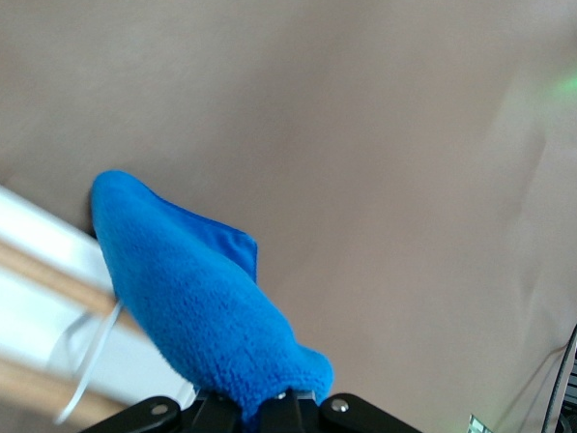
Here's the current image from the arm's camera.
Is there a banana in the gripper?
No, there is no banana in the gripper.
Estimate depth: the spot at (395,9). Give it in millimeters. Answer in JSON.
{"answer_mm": 502}
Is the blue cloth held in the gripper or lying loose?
The blue cloth is held in the gripper.
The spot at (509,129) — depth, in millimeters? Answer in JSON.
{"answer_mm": 640}
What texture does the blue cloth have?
Soft and fuzzy
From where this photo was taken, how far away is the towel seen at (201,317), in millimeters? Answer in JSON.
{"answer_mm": 123}
